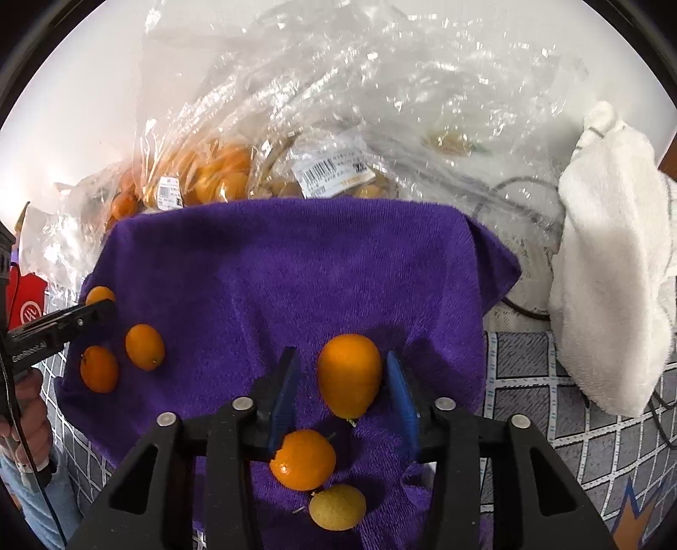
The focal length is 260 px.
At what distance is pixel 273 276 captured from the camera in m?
0.171

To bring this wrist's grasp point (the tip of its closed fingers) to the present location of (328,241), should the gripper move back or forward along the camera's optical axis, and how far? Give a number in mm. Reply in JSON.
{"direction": "forward", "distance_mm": 32}

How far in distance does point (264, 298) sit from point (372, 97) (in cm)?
16.9

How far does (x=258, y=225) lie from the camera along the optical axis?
0.168 meters

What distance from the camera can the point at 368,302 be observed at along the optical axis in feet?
0.504

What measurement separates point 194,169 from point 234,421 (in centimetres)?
23.8

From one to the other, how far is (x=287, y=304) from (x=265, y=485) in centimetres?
11.4

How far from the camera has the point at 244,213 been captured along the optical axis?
16.5 centimetres

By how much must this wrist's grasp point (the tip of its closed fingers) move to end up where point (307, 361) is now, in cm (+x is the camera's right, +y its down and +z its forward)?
(-2.1, 0.6, 1.5)

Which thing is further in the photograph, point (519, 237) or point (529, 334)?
point (519, 237)

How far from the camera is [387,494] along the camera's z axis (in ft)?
0.333

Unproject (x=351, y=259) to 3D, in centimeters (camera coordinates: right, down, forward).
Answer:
(0.5, -1.8, 16.1)

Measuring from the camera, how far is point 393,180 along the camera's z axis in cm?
15.6

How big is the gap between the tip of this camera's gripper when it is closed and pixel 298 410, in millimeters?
40

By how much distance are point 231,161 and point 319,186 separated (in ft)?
0.362

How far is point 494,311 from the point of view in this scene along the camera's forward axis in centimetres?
14.4

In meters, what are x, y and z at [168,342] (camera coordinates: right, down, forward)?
(-0.132, 0.041, 0.162)

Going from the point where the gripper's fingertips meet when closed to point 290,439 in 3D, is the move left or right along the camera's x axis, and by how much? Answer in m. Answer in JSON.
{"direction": "left", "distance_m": 0.026}

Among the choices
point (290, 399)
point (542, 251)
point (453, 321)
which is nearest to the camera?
point (290, 399)

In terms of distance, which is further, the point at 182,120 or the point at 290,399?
the point at 182,120

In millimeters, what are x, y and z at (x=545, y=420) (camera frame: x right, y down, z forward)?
(117, 77, 102)

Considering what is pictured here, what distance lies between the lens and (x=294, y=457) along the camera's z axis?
0.321ft

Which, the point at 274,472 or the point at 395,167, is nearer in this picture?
the point at 274,472

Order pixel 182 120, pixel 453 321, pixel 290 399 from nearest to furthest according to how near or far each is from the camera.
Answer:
1. pixel 290 399
2. pixel 453 321
3. pixel 182 120

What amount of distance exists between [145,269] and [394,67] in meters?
0.274

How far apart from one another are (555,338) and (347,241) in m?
0.145

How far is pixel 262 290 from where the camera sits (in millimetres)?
168
